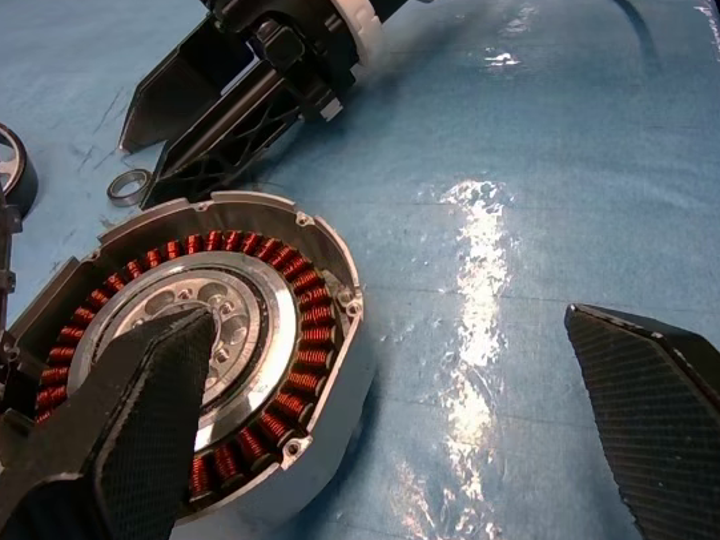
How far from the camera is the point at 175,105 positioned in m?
0.229

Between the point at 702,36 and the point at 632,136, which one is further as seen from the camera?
the point at 702,36

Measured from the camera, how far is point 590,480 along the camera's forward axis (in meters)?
0.119

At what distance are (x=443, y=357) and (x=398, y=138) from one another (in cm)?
10.4

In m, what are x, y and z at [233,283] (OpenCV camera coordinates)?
(-0.033, 0.004, 0.134)

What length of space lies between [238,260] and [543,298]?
0.088 m

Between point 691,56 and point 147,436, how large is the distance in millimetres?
250

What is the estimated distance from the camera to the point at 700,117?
0.194 metres

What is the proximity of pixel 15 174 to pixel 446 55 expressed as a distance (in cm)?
20.1

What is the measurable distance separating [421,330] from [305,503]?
60 mm

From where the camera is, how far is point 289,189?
20.4cm

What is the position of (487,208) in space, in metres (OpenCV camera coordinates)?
(0.044, -0.021, 0.181)

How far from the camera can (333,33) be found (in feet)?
0.619

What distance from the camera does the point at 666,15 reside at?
0.243 metres

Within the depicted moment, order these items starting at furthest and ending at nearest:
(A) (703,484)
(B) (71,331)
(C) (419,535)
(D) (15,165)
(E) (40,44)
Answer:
(E) (40,44), (D) (15,165), (B) (71,331), (C) (419,535), (A) (703,484)

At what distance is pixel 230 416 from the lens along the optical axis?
0.367 ft

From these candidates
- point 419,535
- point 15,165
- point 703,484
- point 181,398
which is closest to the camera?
point 703,484

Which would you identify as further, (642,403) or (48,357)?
(48,357)

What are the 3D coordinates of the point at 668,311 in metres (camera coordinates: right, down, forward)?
(0.084, 0.012, 0.144)

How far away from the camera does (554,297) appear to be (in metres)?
0.153

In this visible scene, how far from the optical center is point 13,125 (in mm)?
285

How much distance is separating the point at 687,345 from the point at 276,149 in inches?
7.15

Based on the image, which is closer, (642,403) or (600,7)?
(642,403)
